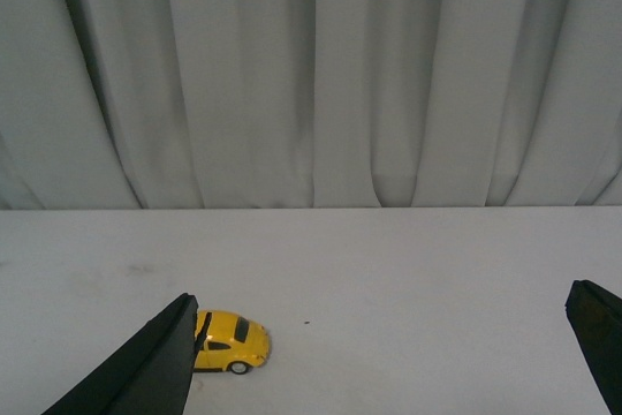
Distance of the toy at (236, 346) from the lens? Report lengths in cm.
35.6
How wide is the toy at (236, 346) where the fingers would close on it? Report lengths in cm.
5.5
